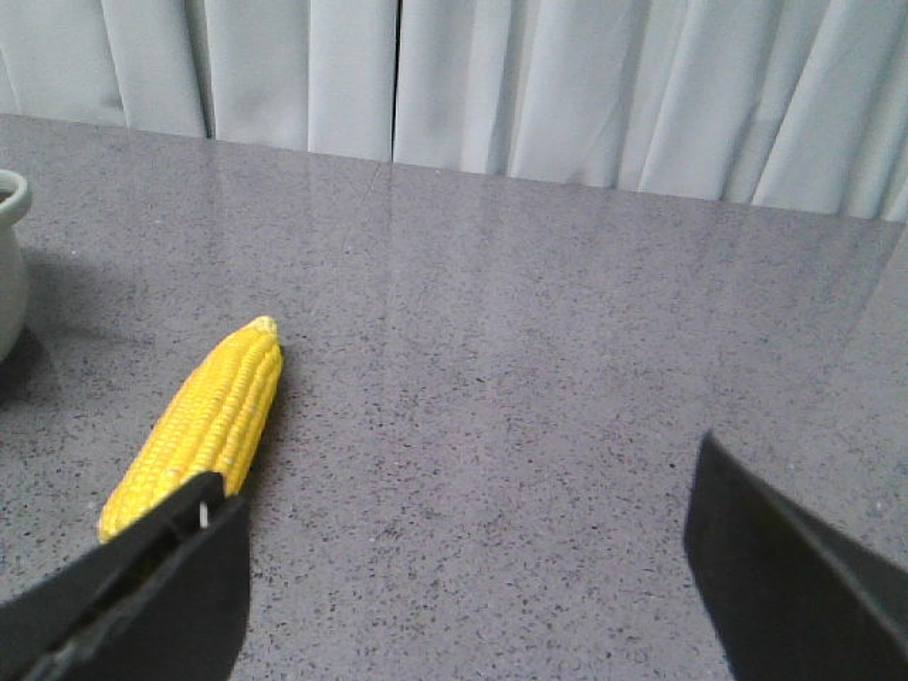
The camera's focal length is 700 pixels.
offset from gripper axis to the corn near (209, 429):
Left: 118 millimetres, down: 91 millimetres.
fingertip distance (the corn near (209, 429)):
244 millimetres.
